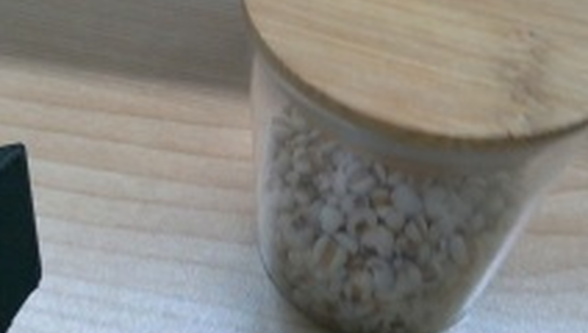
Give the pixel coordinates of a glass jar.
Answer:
[442,101]

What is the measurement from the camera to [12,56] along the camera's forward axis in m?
0.225

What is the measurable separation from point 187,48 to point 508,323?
148 millimetres

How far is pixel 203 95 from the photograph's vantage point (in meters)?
0.218

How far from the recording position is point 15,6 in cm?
24.0

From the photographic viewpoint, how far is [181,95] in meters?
0.218

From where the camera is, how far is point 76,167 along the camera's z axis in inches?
7.81

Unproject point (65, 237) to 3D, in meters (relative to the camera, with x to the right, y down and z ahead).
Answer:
(-0.070, 0.022, 0.184)

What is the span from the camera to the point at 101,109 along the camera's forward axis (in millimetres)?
213

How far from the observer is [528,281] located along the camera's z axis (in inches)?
7.43

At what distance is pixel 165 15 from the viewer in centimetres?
24.1

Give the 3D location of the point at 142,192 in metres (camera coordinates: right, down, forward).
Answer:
(-0.049, 0.008, 0.195)

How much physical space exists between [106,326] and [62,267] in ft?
0.078
